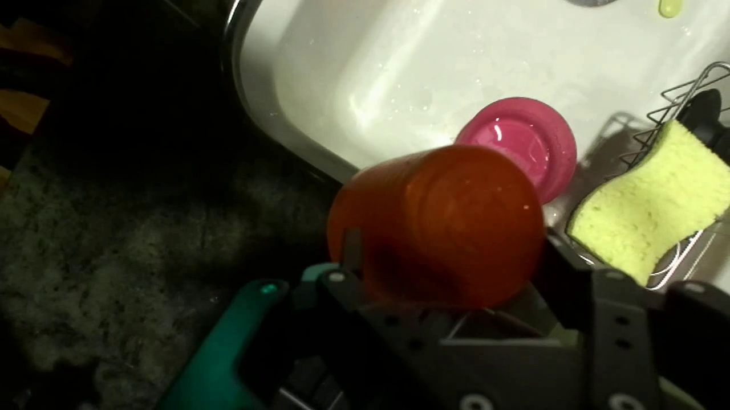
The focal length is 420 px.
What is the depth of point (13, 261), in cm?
30.4
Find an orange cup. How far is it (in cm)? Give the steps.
Pixel: (442, 205)
Endpoints: (433, 304), (438, 149)
Span in the image = sqrt((438 - 433)^2 + (304 - 149)^2) = 155 px
True span: about 5.3 cm
Distance from the camera = focal length * true span / span in the image = 420 * 5.3 / 155 = 14.4 cm
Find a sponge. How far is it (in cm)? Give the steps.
Pixel: (665, 200)
Endpoints: (624, 174), (684, 238)
Span in the image = sqrt((684 - 624)^2 + (238 - 174)^2) = 88 px
True span: about 6.5 cm
Distance from the camera = focal length * true span / span in the image = 420 * 6.5 / 88 = 31.0 cm
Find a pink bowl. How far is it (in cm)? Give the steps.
Pixel: (518, 127)
Endpoints: (481, 110), (573, 173)
Span in the image = sqrt((573 - 481)^2 + (173 - 110)^2) = 112 px
True span: about 11.7 cm
Distance from the camera = focal length * true span / span in the image = 420 * 11.7 / 112 = 43.9 cm
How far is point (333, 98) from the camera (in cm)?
47.6
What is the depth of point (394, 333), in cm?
9.0
